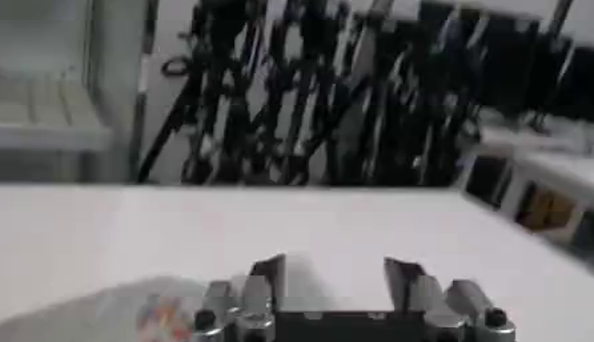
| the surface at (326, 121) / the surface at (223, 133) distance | 45 centimeters |
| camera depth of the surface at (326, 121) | 136 centimeters |
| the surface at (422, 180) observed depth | 146 centimeters |
